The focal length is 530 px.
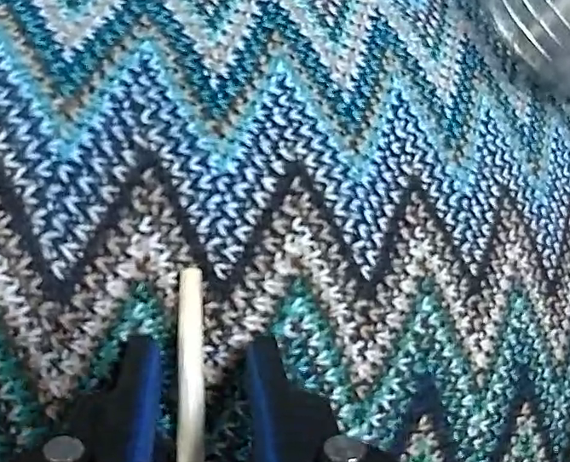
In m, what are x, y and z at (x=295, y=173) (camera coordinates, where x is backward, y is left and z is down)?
(-0.446, -0.009, -0.049)

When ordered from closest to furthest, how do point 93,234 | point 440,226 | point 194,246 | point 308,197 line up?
point 93,234 → point 194,246 → point 308,197 → point 440,226

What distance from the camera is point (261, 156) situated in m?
0.439

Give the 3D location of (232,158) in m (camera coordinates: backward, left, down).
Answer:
(-0.427, 0.043, -0.060)

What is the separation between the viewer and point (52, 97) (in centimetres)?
37.7

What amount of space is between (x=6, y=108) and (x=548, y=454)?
620 mm

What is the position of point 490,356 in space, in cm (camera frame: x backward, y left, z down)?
(-47.8, -20.5, 12.3)

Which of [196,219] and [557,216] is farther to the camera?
[557,216]

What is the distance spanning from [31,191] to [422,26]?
18.53 inches

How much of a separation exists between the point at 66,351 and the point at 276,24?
1.195 ft

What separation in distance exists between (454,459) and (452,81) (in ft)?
1.326

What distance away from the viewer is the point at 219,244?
40.6 cm

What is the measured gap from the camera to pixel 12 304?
326 mm

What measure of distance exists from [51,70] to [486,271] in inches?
17.67

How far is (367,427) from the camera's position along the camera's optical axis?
0.412m

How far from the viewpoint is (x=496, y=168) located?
55.4cm

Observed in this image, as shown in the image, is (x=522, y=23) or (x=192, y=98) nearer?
(x=192, y=98)

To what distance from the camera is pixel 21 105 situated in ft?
1.191

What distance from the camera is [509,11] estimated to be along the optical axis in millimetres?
603

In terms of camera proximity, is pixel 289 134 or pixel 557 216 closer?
pixel 289 134

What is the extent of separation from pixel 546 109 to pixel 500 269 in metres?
0.265

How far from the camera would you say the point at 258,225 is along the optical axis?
0.423 meters

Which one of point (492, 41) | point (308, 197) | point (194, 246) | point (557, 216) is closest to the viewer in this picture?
point (194, 246)
